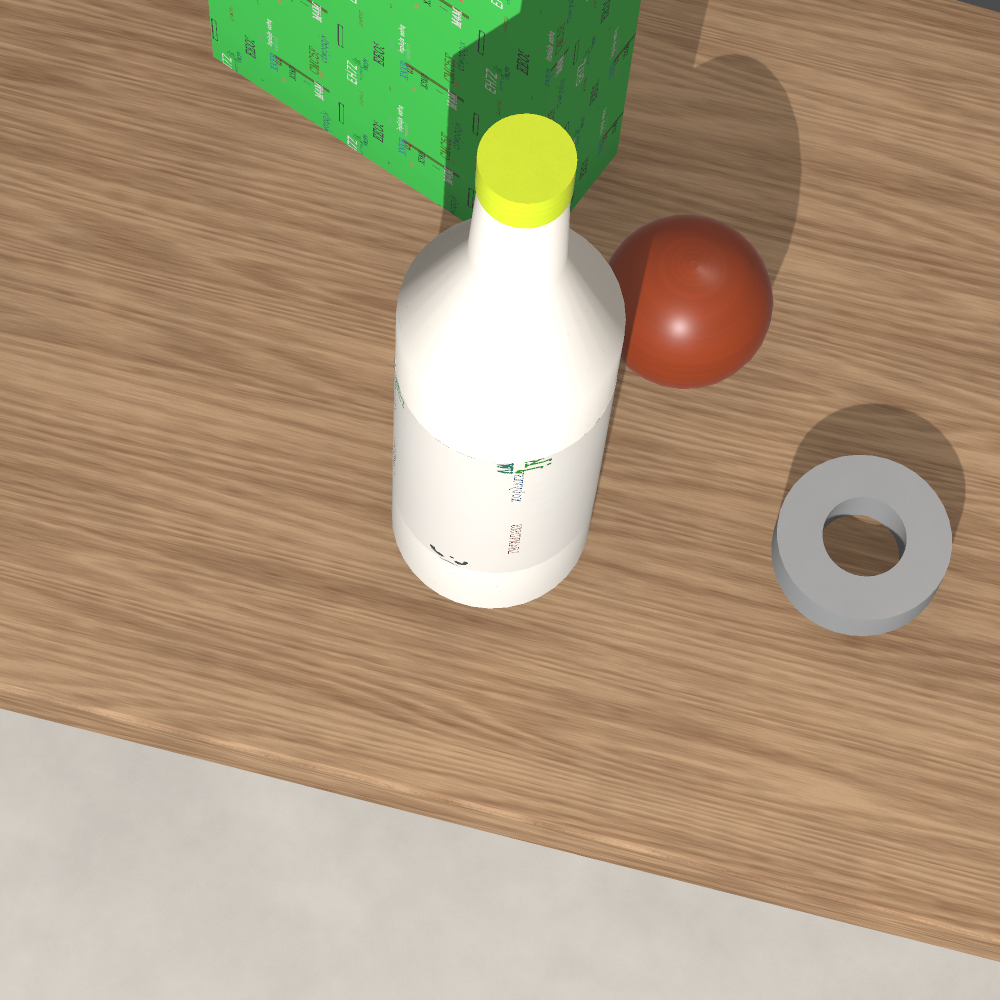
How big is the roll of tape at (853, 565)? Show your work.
True size ≈ 6.9 cm
Endpoints: (828, 628), (894, 462)
Size in pixels = √((894 - 828)² + (628 - 462)²) = 179 px
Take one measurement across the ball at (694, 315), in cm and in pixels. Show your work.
True size ≈ 6.5 cm
Endpoints: (682, 215), (704, 386)
Size in pixels = √((704 - 682)² + (386 - 215)²) = 172 px
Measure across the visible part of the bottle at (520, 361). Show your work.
True size ≈ 7.4 cm
Endpoints: (395, 356), (618, 365)
Size in pixels = √((618 - 395)² + (365 - 356)²) = 223 px
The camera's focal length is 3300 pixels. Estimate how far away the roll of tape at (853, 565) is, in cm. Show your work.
Distance from the camera = focal length · true size / size in pixels = 3300 · 6.9 / 179 = 127.2 cm
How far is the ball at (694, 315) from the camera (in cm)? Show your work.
Distance from the camera = focal length · true size / size in pixels = 3300 · 6.5 / 172 = 124.7 cm
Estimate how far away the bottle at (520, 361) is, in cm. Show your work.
Distance from the camera = focal length · true size / size in pixels = 3300 · 7.4 / 223 = 109.5 cm
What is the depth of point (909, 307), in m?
1.303
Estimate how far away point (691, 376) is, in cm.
124.7
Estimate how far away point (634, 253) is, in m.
1.243
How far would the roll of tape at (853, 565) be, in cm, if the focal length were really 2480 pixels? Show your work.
Distance from the camera = focal length · true size / size in pixels = 2480 · 6.9 / 179 = 95.6 cm
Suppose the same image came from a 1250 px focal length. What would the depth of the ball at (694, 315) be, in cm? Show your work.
Distance from the camera = focal length · true size / size in pixels = 1250 · 6.5 / 172 = 47.2 cm
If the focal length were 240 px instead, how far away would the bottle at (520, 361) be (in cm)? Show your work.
Distance from the camera = focal length · true size / size in pixels = 240 · 7.4 / 223 = 8.0 cm
